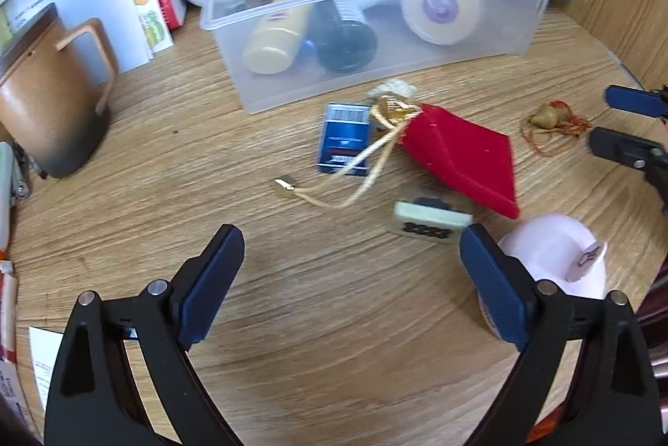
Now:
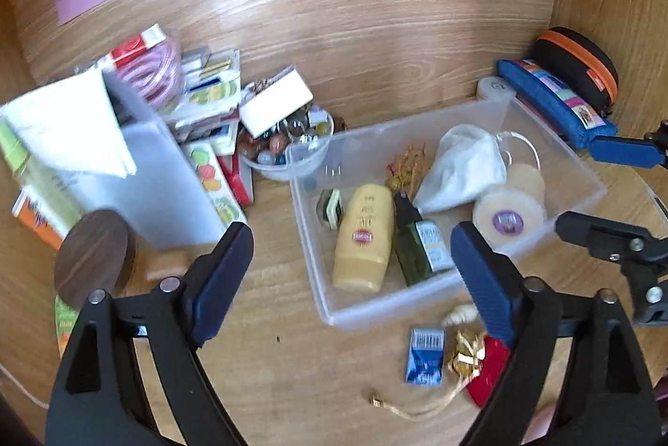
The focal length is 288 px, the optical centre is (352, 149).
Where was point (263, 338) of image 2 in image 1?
[161, 134]
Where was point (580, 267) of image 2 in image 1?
[542, 85]
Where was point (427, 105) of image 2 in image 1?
out of view
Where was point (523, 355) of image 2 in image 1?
on the gripper
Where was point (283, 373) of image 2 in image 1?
[172, 168]
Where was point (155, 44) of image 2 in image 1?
out of view
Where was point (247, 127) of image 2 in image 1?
out of view
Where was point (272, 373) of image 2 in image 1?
[161, 170]
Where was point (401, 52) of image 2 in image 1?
out of view
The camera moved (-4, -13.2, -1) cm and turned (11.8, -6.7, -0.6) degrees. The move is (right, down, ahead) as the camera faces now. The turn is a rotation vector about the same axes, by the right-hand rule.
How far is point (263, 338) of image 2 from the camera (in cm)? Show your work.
Same point in image 1: (161, 134)
Lens distortion: too large to triangulate
Depth ≈ 19.3 cm
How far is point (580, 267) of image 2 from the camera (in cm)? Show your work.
Same point in image 1: (542, 85)
Lens distortion: too large to triangulate
Depth ≈ 20.4 cm
